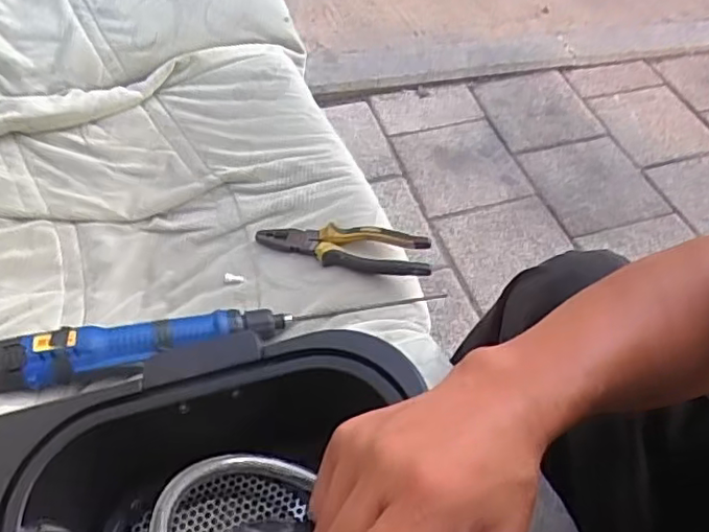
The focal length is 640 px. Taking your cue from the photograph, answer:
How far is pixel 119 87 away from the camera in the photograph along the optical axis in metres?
0.841

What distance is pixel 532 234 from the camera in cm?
123.3

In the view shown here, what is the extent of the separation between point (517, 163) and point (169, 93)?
2.508 ft

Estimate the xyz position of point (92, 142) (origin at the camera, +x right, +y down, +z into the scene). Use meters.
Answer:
(-0.333, -0.157, 0.811)

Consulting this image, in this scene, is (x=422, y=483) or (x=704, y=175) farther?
(x=704, y=175)

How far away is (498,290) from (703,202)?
49.3 cm

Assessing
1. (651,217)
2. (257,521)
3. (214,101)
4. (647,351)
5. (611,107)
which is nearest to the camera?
(647,351)

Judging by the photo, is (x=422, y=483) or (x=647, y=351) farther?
(x=647, y=351)

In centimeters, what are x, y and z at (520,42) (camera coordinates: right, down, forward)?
(41.8, -56.3, 159.8)

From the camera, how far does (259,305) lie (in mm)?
681

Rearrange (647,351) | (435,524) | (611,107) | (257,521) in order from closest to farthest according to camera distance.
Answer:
1. (435,524)
2. (647,351)
3. (257,521)
4. (611,107)

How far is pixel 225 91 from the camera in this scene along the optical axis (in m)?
0.845

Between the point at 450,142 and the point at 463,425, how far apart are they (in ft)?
3.705

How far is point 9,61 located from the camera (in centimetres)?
84.0

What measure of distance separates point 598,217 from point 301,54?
2.239ft

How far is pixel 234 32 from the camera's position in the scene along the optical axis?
904 millimetres

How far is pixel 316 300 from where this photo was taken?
67.3cm

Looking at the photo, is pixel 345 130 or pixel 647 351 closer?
pixel 647 351

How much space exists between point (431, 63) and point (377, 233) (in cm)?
91.7

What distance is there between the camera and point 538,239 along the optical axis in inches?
48.36

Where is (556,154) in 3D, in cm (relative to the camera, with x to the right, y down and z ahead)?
(42.8, -23.8, 135.4)

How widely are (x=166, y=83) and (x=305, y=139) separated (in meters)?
0.216

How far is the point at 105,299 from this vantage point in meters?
0.715
